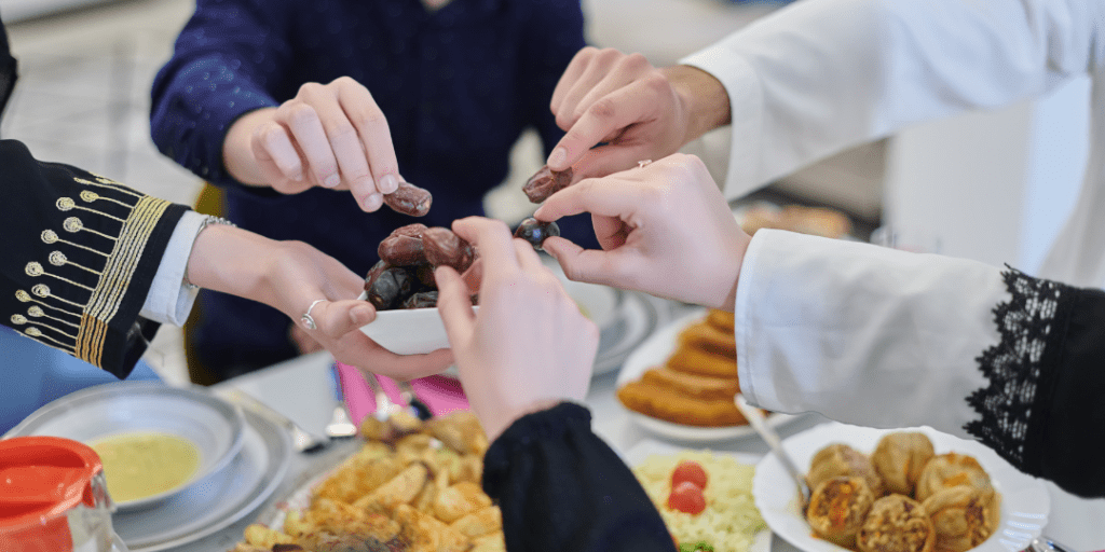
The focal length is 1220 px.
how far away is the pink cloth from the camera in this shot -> Approx. 1.097 m.
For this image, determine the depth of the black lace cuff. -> Approx. 0.796 m.
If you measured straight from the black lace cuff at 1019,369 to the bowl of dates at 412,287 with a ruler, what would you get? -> Approx. 0.401 m.
